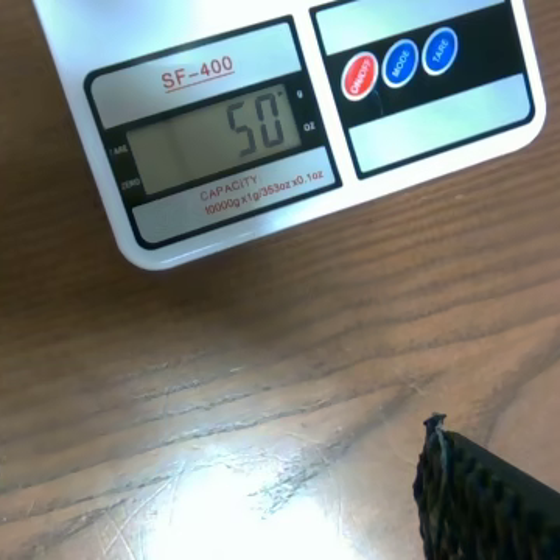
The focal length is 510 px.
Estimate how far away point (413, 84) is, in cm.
16.1
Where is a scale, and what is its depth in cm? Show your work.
Position in the image: (269, 111)
Endpoints: (80, 134), (535, 134)
Size in pixels = 535 − 80 = 455 px
Actual size ≈ 15.0 cm
Distance from the camera = focal length × actual size / size in pixels = 510 × 15.0 / 455 = 16.8 cm
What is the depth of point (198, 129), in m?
0.152
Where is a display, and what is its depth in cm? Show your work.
Position in the image: (238, 131)
Endpoints: (137, 164), (291, 113)
Size in pixels = √((291 − 137)² + (164 − 113)²) = 162 px
Actual size ≈ 5.0 cm
Distance from the camera = focal length × actual size / size in pixels = 510 × 5.0 / 162 = 15.7 cm
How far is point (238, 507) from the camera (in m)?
0.168
